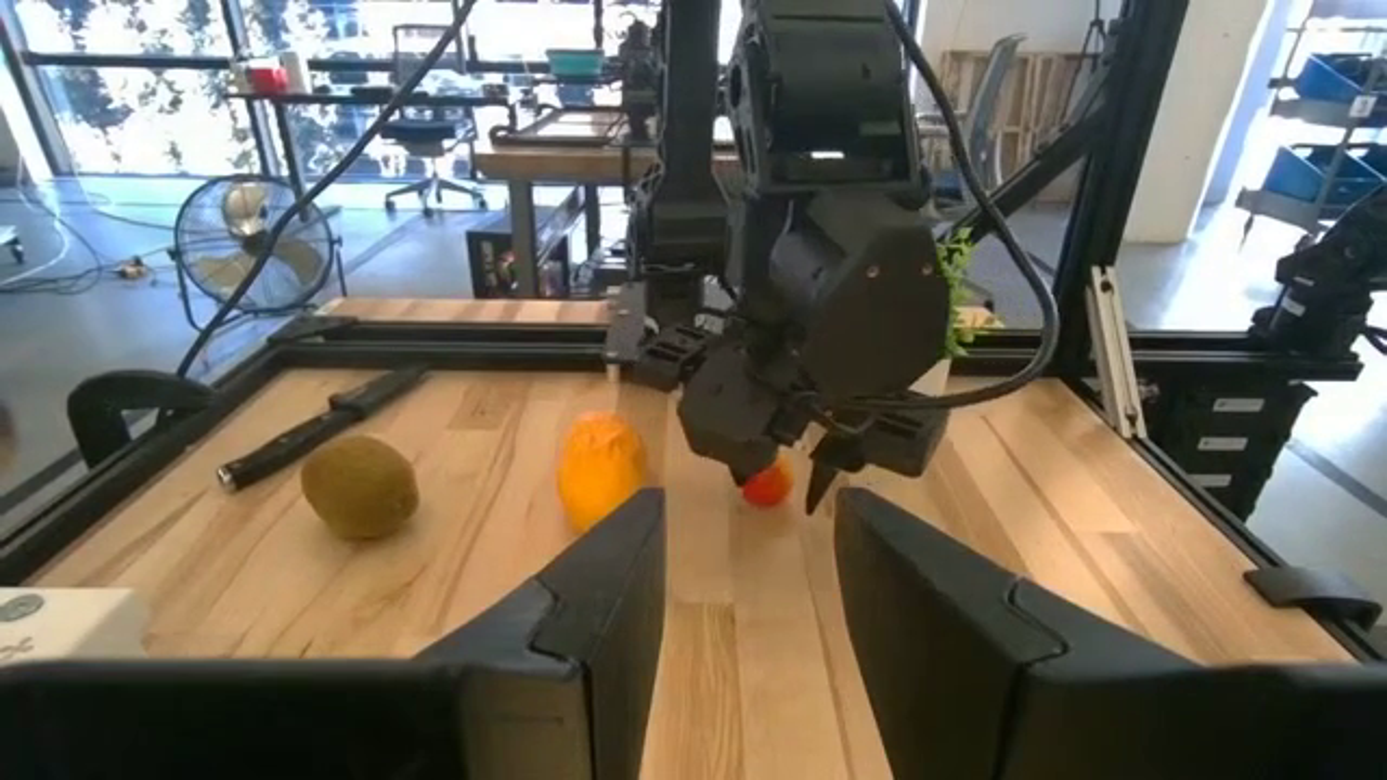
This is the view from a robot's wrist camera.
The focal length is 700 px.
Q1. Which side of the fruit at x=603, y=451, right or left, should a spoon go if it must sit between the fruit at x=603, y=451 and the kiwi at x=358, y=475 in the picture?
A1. Left.

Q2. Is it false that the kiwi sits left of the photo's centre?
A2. No.

